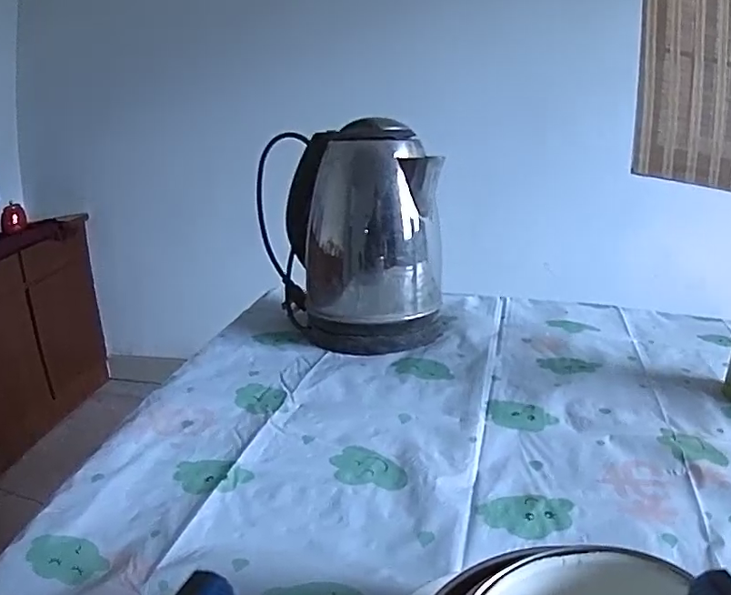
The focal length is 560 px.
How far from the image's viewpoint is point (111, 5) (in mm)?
1868

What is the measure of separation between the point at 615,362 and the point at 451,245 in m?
1.300

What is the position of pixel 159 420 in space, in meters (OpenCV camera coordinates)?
(-0.187, 0.101, 0.467)

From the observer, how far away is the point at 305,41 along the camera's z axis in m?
1.744

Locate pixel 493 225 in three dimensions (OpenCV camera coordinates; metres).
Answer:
(0.407, -0.243, 1.778)

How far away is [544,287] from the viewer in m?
1.790

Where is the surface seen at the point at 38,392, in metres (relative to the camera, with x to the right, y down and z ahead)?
(-1.321, 0.298, 1.931)

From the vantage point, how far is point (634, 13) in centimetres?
146.1

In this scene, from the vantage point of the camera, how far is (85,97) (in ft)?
6.620

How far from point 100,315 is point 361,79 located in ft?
4.904

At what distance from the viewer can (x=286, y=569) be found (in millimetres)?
295

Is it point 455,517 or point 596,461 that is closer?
point 455,517

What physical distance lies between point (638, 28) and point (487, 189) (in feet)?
2.444

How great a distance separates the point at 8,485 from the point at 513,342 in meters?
1.880

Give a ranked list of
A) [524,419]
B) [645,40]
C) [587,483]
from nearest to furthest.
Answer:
[587,483], [524,419], [645,40]

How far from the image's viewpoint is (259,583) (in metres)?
0.283

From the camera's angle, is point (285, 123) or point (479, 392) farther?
point (285, 123)

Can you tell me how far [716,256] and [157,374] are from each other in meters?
2.247

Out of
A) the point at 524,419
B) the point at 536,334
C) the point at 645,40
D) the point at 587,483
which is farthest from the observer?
the point at 645,40

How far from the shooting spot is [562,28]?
1.534 metres

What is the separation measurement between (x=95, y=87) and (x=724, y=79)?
2.301 m

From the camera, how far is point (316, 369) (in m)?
0.551
